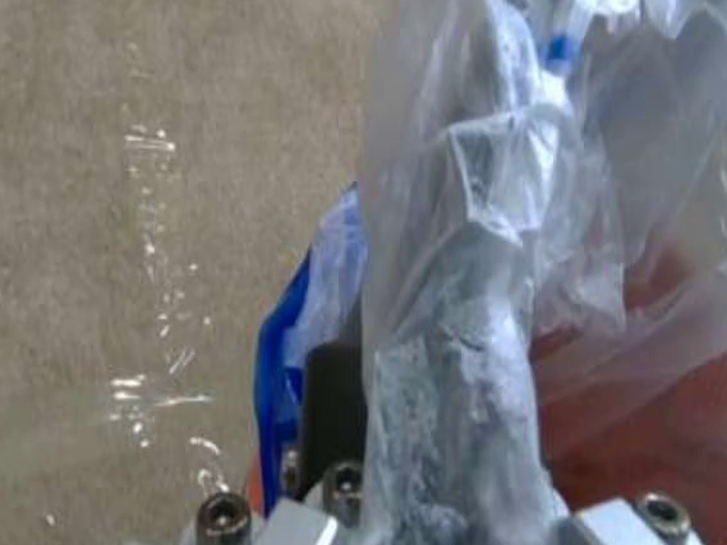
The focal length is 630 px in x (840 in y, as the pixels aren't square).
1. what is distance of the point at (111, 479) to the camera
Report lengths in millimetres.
422
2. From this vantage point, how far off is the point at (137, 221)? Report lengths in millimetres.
506
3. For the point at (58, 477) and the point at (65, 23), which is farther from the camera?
point at (65, 23)
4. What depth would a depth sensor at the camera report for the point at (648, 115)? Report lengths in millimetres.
137
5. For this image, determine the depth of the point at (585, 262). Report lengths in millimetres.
144
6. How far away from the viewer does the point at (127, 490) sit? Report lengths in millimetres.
423
